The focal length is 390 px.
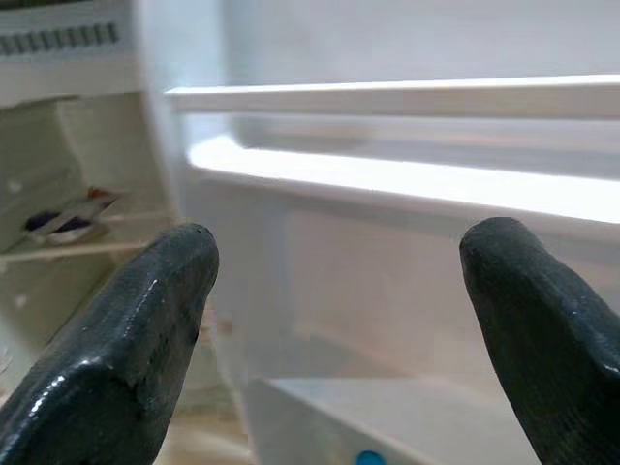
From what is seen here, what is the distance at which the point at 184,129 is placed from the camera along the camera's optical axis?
25.9 centimetres

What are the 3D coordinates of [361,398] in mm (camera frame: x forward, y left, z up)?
(332, -44, -145)

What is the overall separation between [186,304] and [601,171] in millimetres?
159

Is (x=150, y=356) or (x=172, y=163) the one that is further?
(x=172, y=163)

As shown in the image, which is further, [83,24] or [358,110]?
[83,24]

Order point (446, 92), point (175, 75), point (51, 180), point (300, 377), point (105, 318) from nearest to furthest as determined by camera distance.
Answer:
point (105, 318) → point (446, 92) → point (175, 75) → point (300, 377) → point (51, 180)

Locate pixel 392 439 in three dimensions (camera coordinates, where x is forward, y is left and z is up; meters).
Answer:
(0.299, -0.063, -0.162)

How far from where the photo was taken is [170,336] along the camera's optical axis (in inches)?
2.75

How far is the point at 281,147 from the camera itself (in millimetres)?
255

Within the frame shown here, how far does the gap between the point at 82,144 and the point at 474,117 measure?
2.841ft

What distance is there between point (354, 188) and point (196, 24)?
0.153 metres

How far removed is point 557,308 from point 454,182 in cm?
12.1

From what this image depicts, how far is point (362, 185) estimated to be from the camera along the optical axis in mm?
195

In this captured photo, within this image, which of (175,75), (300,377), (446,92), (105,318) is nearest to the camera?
(105,318)

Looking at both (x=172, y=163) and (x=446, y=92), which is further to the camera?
(x=172, y=163)

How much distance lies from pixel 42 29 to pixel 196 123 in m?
0.316

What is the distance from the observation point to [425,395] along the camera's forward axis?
323mm

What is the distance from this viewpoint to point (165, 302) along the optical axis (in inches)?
2.67

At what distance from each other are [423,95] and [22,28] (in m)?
0.482

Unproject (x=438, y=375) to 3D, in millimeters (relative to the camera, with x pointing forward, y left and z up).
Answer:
(316, -103, -119)

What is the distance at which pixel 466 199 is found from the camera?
0.166 meters

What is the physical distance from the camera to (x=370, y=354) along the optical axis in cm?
35.5

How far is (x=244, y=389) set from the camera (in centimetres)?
37.3
